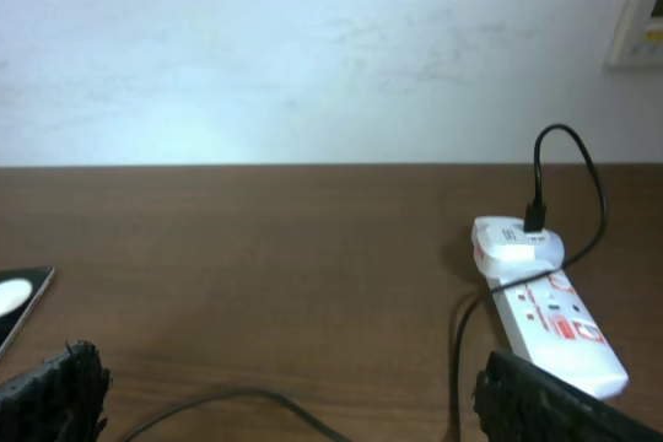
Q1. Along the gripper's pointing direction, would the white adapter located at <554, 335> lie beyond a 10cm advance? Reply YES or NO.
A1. YES

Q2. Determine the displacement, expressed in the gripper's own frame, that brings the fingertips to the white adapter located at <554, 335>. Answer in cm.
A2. 19.8cm right; 13.7cm down; 17.0cm forward

